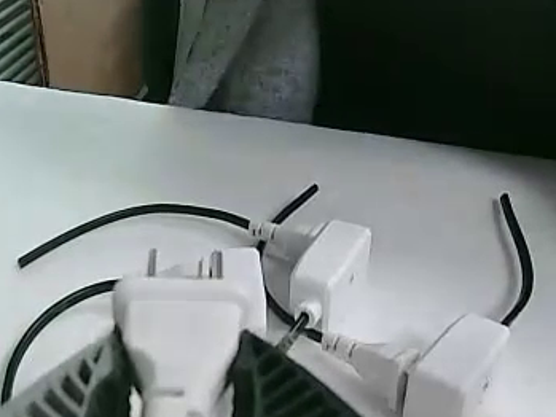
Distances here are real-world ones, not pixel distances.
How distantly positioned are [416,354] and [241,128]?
0.185m

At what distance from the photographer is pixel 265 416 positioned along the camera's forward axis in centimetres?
10.7

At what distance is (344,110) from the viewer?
1.562ft

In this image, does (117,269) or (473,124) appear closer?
(117,269)

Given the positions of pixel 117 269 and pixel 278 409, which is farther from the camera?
pixel 117 269

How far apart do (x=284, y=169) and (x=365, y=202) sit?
0.148 feet

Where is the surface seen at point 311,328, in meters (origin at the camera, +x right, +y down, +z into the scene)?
(0.012, 0.046, 0.279)

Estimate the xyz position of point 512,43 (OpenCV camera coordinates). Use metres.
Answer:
(0.128, -0.091, 0.423)

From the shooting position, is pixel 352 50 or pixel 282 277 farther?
pixel 352 50

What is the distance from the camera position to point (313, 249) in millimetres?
285

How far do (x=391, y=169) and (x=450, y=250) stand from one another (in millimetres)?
64

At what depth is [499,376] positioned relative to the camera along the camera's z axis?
0.287 metres

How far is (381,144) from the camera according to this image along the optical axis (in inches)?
16.00

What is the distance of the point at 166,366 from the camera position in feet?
0.389

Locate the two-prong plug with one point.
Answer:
[187,296]

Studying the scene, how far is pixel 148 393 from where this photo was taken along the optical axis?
11.6 centimetres

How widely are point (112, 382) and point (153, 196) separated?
0.239 m

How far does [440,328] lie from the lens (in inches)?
12.00
